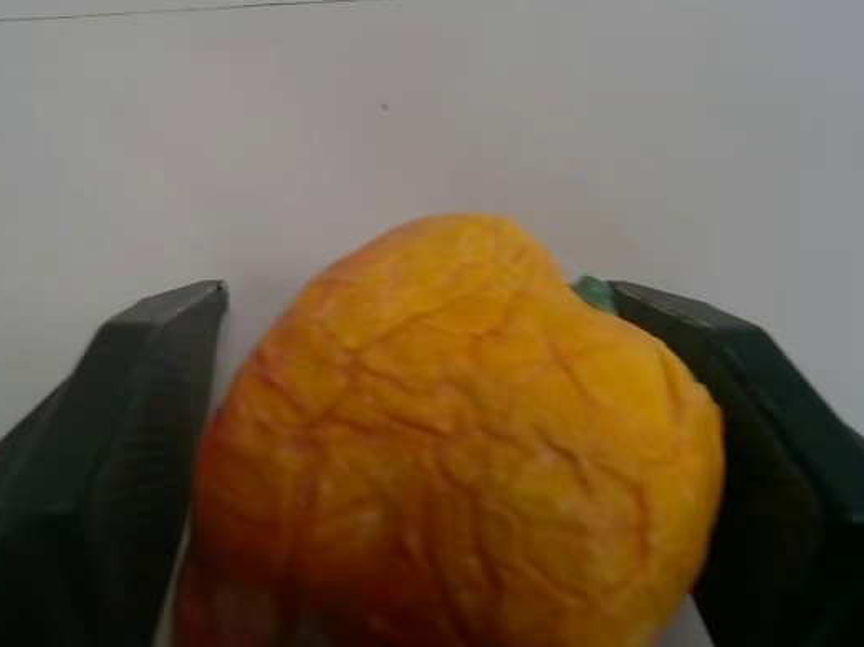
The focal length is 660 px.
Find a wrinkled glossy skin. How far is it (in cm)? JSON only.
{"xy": [454, 457], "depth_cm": 5.8}
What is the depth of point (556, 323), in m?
0.067
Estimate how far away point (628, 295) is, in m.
0.092
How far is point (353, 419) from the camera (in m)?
0.061
